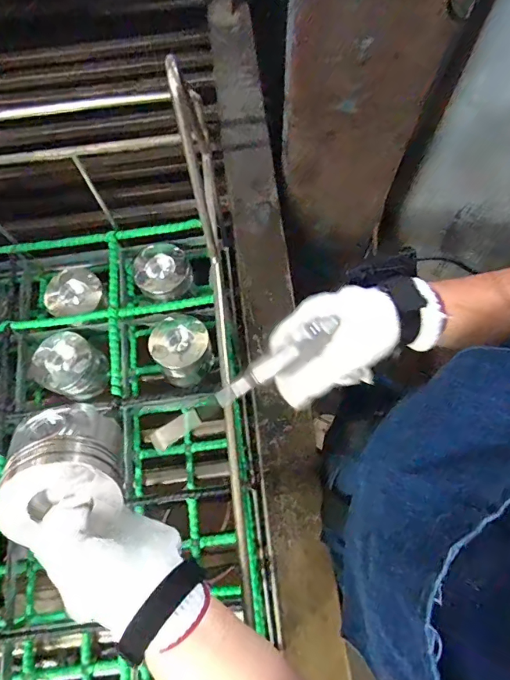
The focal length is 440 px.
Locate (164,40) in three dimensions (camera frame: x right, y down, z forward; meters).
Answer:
(-0.192, -0.633, 0.929)

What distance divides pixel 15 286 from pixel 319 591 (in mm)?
648

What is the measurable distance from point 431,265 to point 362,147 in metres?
0.504

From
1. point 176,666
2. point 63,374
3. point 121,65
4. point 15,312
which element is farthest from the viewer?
point 121,65

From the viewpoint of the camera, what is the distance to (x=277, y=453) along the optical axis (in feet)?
2.059

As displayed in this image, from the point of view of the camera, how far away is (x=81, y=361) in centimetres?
65.1

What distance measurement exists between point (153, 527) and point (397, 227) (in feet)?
3.202

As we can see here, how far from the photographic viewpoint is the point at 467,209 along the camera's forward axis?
1002mm

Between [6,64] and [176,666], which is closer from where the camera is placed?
[176,666]

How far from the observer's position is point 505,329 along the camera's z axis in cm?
39.3

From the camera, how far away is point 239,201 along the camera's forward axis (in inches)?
29.40

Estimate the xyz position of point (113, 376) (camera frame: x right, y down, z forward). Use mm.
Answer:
(-193, 50, 600)

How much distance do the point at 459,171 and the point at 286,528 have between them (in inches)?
31.27

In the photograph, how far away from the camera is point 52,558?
1.031ft

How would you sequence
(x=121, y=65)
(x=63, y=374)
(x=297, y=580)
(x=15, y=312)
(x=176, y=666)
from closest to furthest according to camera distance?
(x=176, y=666) < (x=297, y=580) < (x=63, y=374) < (x=15, y=312) < (x=121, y=65)

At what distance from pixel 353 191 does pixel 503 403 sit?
0.697 metres

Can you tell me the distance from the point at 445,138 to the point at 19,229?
0.831 metres

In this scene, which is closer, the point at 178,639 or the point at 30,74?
the point at 178,639

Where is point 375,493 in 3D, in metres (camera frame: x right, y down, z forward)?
(0.088, 0.112, 0.320)

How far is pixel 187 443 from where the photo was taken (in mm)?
664

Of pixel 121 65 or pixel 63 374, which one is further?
pixel 121 65

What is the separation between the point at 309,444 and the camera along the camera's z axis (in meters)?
0.630

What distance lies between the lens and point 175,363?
0.626 metres
